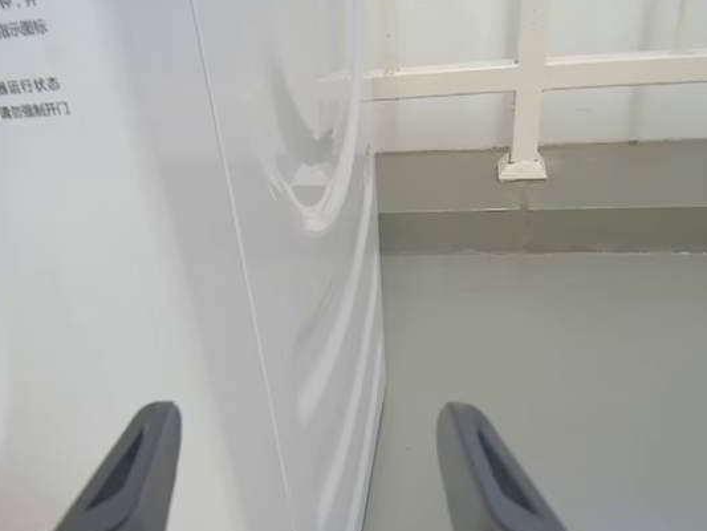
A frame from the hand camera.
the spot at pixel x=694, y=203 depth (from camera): 91 cm.
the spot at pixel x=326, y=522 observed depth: 40 cm.
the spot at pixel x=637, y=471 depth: 60 cm.
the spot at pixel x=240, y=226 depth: 24 cm.
